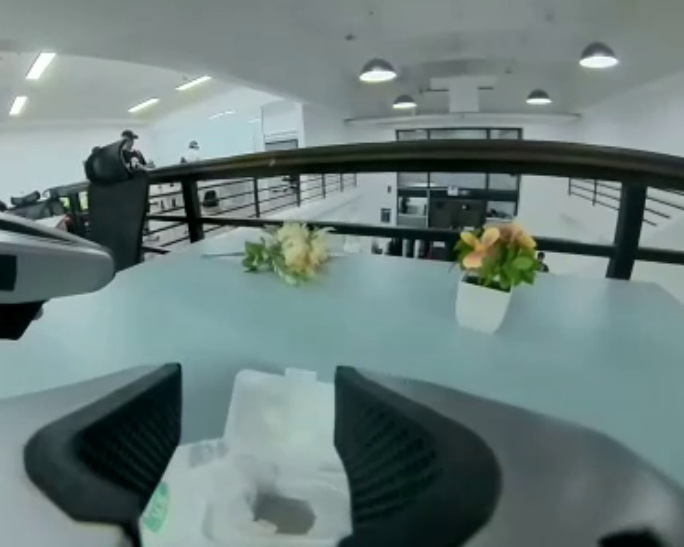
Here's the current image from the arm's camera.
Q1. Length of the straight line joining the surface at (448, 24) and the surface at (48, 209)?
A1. Approx. 6.24 meters

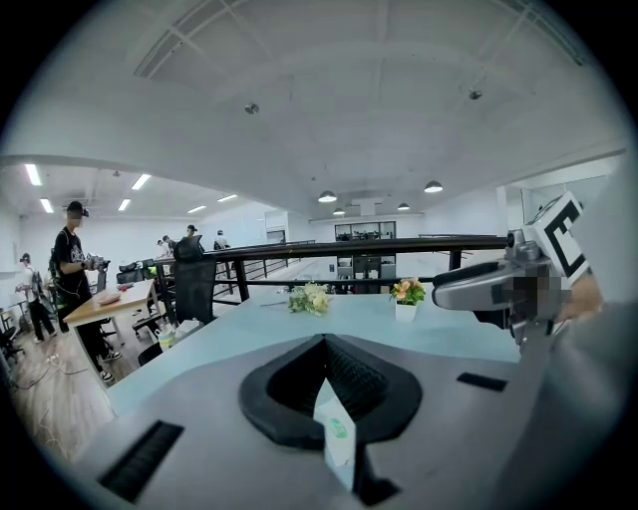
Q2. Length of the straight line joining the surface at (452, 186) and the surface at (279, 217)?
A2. Approx. 6.13 meters

